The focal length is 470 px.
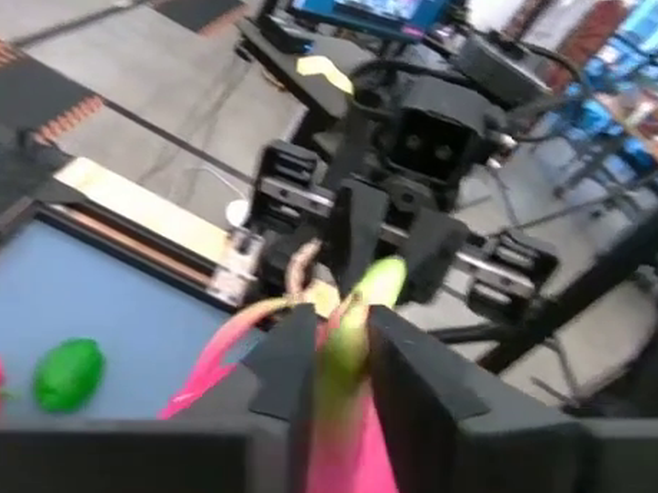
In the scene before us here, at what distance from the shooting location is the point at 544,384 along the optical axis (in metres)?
2.659

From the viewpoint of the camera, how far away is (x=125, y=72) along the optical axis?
8.687ft

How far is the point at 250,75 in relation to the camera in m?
3.491

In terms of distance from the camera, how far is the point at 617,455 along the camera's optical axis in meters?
0.035

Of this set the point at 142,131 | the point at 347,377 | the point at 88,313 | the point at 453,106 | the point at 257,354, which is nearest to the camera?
the point at 257,354

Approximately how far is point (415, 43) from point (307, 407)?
175.7cm

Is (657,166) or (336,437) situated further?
(657,166)

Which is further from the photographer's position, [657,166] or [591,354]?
[657,166]

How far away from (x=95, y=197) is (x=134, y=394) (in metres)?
0.352

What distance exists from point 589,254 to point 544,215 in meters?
0.523

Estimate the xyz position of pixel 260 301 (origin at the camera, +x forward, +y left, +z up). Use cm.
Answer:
(74.3, 11.2, -8.9)

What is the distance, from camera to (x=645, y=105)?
484.5 cm

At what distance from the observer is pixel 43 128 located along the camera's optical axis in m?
1.976

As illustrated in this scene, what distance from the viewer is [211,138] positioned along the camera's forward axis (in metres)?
2.632

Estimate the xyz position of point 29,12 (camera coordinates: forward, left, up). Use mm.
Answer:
(2564, 1747, 1367)

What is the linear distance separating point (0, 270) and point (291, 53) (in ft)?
3.219

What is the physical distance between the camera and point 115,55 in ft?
8.887

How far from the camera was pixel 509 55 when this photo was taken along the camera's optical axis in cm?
30.7

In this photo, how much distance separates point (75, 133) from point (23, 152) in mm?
1097

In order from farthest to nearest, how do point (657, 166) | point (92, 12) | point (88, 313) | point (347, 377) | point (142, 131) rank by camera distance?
point (657, 166) > point (92, 12) > point (142, 131) > point (88, 313) > point (347, 377)

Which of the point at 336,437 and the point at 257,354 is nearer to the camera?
the point at 257,354

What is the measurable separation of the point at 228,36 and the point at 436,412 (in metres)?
4.219

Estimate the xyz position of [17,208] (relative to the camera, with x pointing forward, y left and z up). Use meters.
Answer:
(0.632, 0.446, 0.054)
